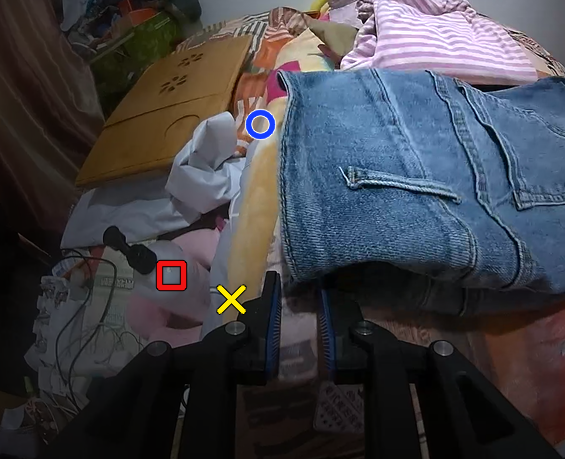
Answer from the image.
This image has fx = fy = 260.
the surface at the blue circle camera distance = 41.0 cm
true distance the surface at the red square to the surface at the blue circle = 29.1 cm
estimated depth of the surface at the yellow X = 14.4 cm
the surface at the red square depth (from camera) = 24.0 cm
